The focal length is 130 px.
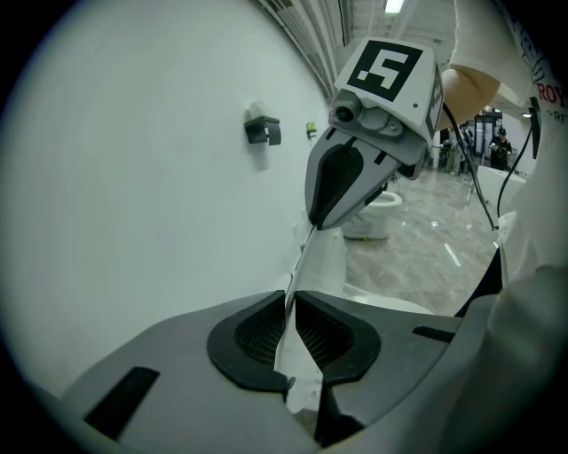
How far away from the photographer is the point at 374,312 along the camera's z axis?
0.198ft

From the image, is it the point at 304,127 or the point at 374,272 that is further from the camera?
the point at 304,127

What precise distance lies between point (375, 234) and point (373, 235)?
0.03 m

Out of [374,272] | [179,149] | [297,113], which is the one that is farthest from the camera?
[297,113]

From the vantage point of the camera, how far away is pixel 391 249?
1.06m

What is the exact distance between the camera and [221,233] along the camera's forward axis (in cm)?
46.3

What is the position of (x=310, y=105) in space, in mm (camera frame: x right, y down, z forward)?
(325, -1724, 1544)

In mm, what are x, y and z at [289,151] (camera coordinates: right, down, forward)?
(17, -584, 976)

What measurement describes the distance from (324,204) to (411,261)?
129.5cm

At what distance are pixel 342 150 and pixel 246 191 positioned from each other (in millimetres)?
513

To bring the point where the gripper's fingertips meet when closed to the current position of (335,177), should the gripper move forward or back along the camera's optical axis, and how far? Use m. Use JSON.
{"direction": "forward", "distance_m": 0.042}

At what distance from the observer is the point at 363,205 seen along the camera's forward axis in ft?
0.39

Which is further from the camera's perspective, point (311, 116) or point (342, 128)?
point (311, 116)

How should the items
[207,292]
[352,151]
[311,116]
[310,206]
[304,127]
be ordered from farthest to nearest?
[311,116] → [304,127] → [207,292] → [310,206] → [352,151]

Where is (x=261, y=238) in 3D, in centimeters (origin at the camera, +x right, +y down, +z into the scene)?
(-13.6, 7.1, 68.6)

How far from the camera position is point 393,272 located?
2.846ft

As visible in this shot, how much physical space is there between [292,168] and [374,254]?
3.399 feet

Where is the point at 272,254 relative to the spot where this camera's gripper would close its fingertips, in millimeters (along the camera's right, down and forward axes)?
(-100, 117, 674)

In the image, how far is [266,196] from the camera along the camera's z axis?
2.359 ft

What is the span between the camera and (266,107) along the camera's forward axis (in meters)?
0.51

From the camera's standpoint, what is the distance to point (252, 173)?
606 mm

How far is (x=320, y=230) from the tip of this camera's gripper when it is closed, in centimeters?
6.6

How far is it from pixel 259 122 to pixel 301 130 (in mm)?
917

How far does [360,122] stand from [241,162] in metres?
0.55

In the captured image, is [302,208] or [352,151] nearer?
[352,151]

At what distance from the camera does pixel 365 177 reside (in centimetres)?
10.7

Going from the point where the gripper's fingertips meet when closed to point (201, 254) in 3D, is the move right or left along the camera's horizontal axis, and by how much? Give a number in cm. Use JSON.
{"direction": "left", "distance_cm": 28.5}
